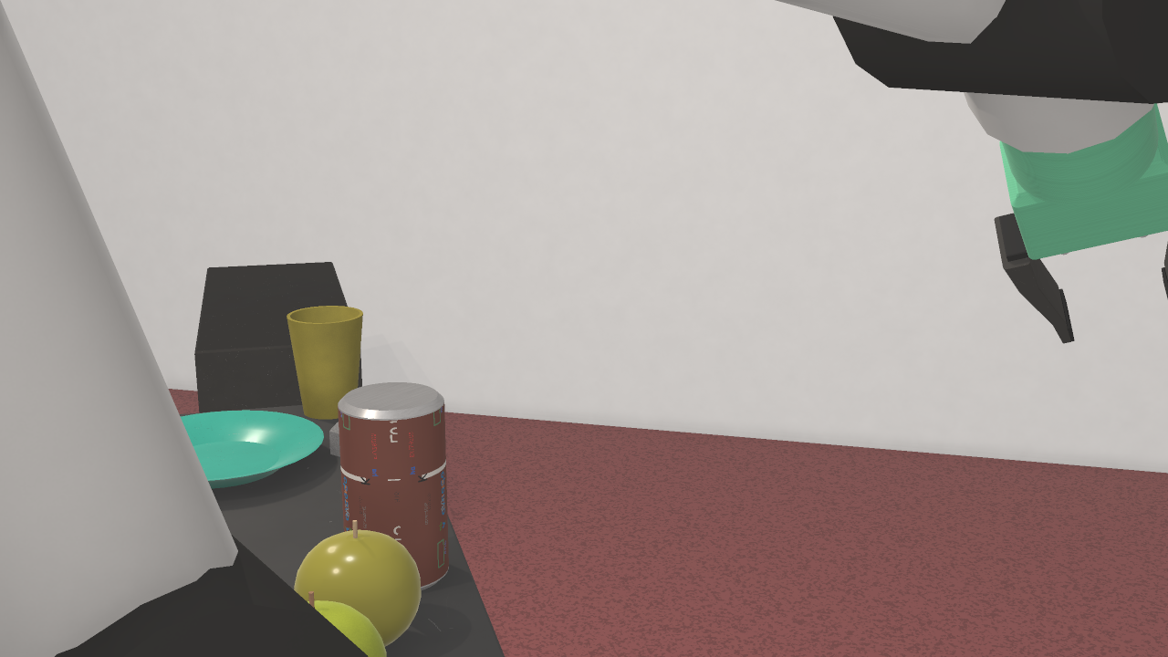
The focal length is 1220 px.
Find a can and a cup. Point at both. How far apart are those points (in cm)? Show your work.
Can: pixel (397, 469), depth ~ 74.0 cm
Cup: pixel (326, 356), depth ~ 107.2 cm
Gap across the image ~ 12.9 cm
Depth gap = 107.2 - 74.0 = 33.2 cm
Total distance = sqrt(gap across the image**2 + depth gap**2) = sqrt(12.9**2 + 33.2**2) = 35.6 cm
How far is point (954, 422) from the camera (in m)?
3.33
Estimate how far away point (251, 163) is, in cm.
365.0
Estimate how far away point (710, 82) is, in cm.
326.4
